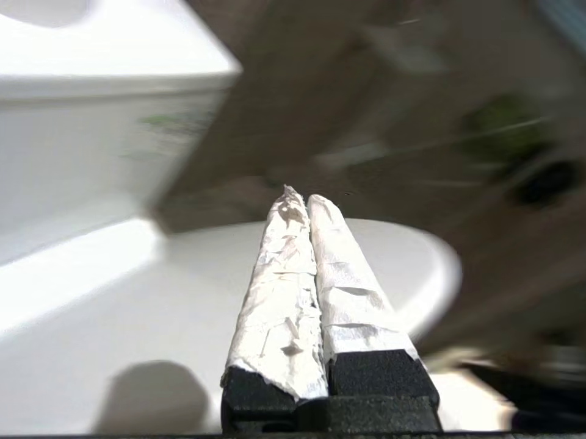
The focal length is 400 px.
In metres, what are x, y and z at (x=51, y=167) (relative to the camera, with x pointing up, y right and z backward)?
(0.055, -0.255, -0.398)

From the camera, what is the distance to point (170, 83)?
42.5 centimetres

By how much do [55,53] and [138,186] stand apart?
267 millimetres

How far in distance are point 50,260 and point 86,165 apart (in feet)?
0.55

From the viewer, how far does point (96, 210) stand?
54.7cm

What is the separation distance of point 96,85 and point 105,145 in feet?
0.32

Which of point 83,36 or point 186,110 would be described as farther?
point 186,110

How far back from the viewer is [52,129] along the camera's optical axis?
0.35 metres

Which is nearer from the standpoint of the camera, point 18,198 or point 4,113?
point 4,113

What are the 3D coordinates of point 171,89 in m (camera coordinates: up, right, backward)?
(0.146, -0.136, -0.434)

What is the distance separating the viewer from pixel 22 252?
0.49 m

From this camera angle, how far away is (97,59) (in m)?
0.35

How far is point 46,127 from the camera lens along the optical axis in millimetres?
348

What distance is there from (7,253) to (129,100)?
0.26m

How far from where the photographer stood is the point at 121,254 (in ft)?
1.88

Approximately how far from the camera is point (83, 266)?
0.53 meters

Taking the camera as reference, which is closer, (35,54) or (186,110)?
(35,54)
